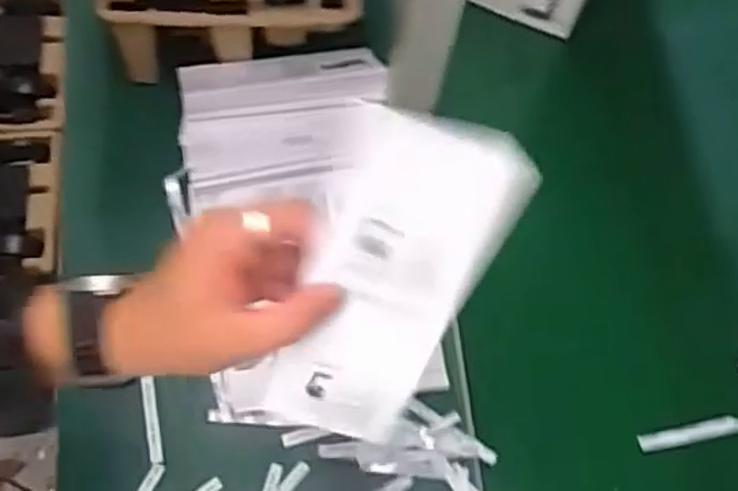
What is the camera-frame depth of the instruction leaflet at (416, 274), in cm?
40.1
